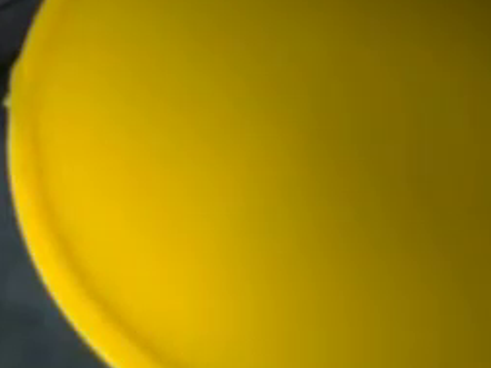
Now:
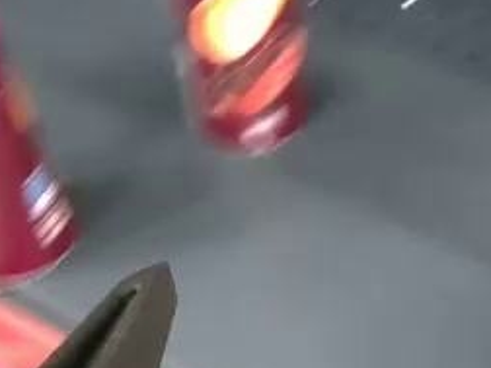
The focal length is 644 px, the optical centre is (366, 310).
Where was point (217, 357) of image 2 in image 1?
out of view
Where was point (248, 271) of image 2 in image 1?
out of view
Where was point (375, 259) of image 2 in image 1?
out of view
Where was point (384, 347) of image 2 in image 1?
out of view
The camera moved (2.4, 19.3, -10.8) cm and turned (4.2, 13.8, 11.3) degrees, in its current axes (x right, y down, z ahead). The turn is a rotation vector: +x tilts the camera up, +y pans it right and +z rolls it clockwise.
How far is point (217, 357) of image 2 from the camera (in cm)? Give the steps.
In image 1: out of view, so can't triangulate
Depth by eye ~ 28.5 cm
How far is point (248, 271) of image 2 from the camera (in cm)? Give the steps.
In image 1: out of view, so can't triangulate
Depth by eye ~ 31.6 cm
